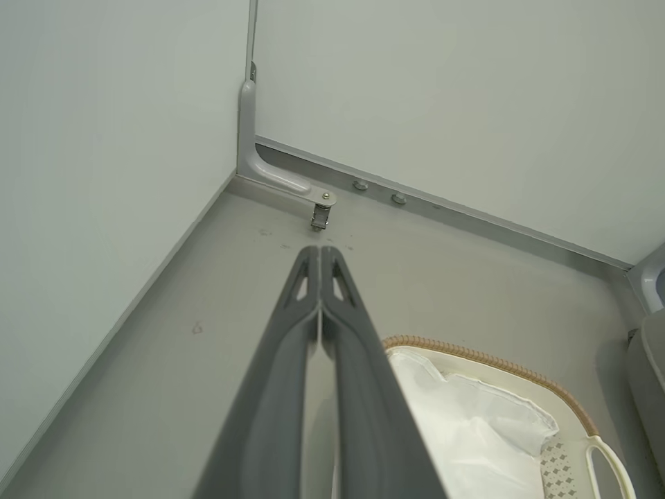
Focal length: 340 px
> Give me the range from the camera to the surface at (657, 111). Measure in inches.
roughly 21.9 inches
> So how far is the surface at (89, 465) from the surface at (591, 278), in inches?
roughly 40.7 inches
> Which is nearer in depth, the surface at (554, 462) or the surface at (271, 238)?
the surface at (554, 462)
